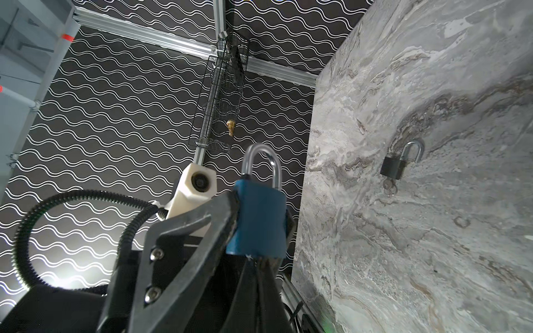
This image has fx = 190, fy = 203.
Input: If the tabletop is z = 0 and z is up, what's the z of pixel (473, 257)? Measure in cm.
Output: 0.0 centimetres
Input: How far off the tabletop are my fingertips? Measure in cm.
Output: 22.8 centimetres
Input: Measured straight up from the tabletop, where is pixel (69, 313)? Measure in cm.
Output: 34.7 centimetres
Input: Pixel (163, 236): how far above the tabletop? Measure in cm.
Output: 28.4 centimetres
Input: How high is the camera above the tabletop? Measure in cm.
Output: 24.8 centimetres
